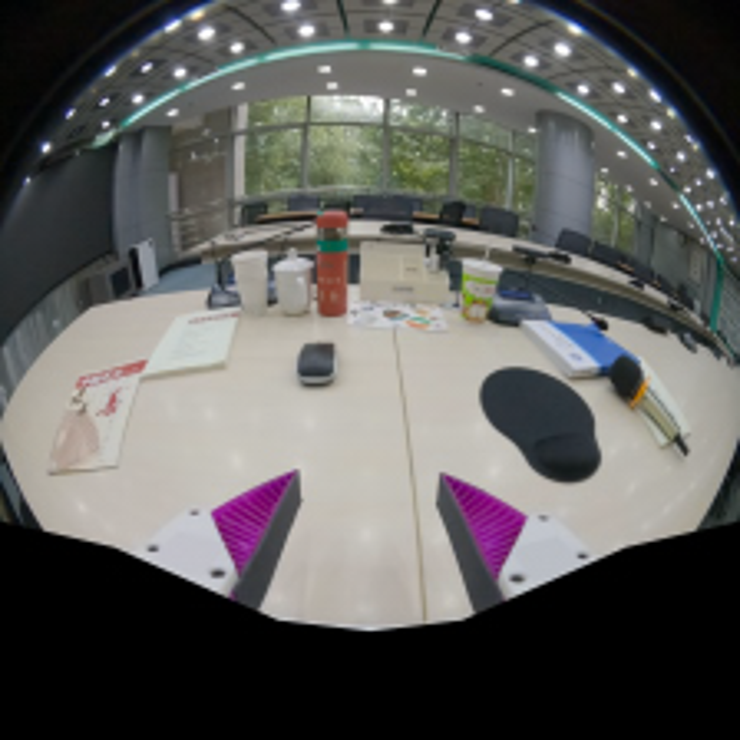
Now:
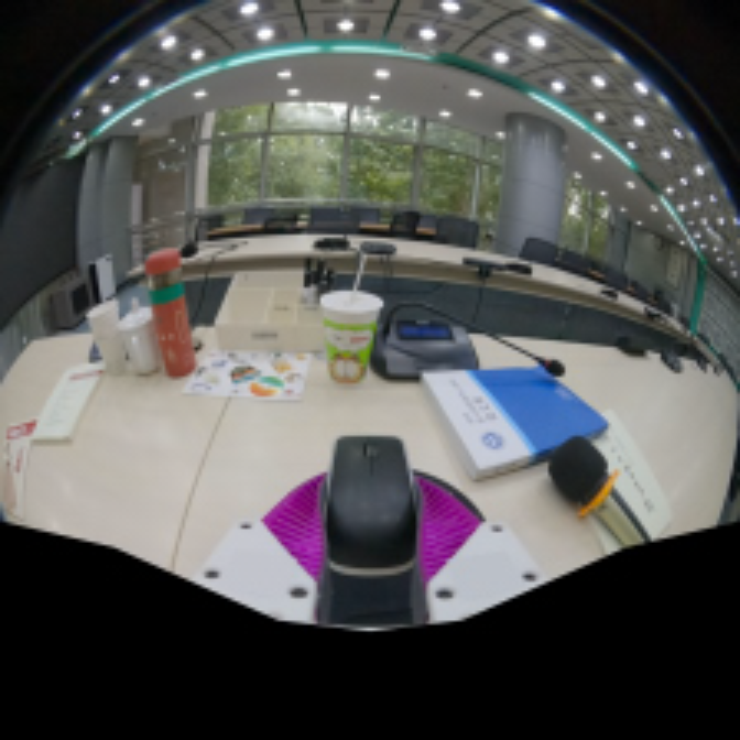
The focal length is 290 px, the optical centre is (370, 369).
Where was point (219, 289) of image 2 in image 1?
hidden
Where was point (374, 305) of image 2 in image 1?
[496, 268]
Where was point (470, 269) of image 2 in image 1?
[519, 256]
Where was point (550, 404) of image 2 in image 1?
[602, 344]
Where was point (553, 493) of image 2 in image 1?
[613, 393]
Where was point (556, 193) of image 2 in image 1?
[586, 187]
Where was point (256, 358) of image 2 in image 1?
[397, 305]
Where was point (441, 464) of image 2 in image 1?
[549, 369]
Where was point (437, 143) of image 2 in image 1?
[468, 135]
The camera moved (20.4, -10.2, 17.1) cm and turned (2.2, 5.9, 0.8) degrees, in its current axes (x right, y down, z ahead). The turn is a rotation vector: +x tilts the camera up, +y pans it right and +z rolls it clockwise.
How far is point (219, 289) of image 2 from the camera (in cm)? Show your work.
Same point in image 1: hidden, so can't triangulate
Estimated depth: about 198.9 cm
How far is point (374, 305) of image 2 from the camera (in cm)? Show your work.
Same point in image 1: (496, 268)
Lens distortion: too large to triangulate
Estimated depth: about 40.8 cm
